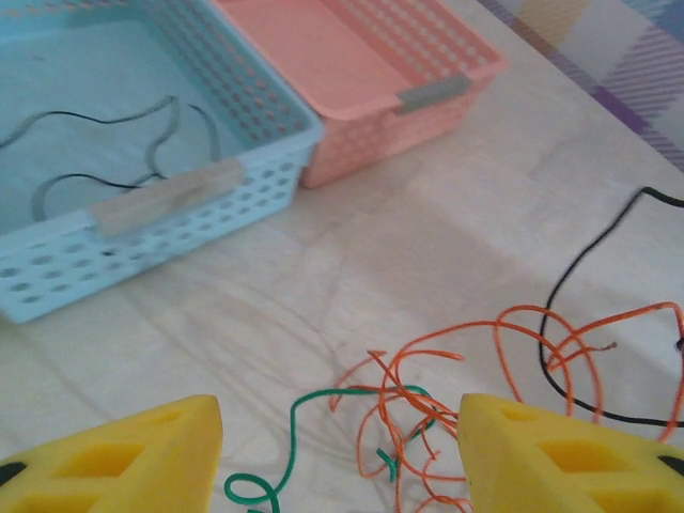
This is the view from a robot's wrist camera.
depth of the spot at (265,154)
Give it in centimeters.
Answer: 23.9
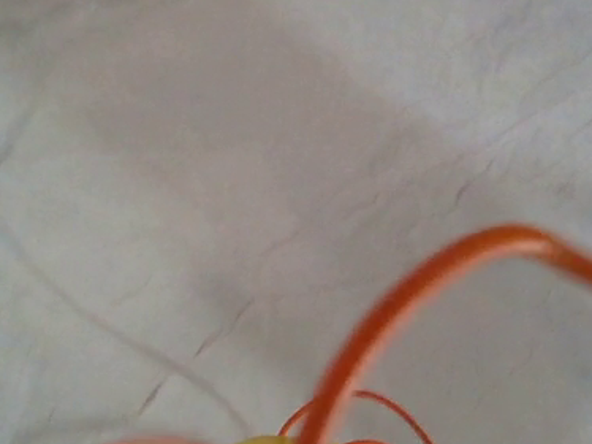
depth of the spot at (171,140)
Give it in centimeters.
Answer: 21.2
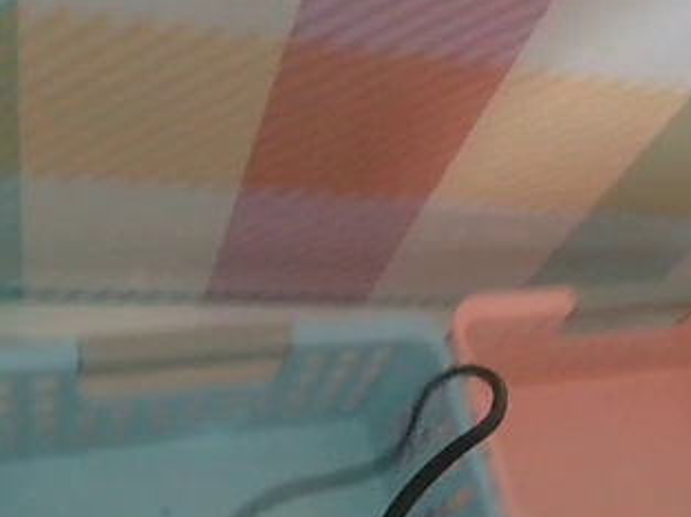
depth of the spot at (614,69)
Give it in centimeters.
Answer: 34.1
